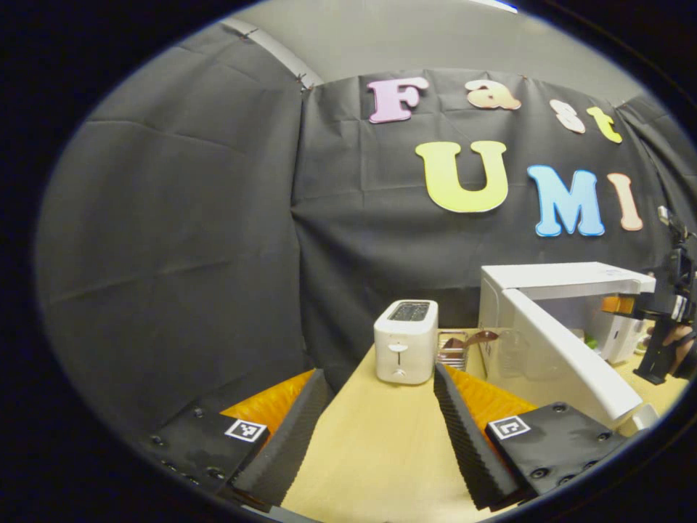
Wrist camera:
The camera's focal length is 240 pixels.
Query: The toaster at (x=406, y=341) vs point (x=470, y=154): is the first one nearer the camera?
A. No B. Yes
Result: B
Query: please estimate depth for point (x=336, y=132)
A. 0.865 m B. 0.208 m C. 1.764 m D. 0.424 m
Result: A
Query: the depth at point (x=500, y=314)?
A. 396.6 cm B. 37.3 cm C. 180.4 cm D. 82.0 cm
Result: B
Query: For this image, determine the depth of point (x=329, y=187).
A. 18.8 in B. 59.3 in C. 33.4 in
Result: C
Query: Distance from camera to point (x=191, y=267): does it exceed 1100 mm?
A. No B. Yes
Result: A
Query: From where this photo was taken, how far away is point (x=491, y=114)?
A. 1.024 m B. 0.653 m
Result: B
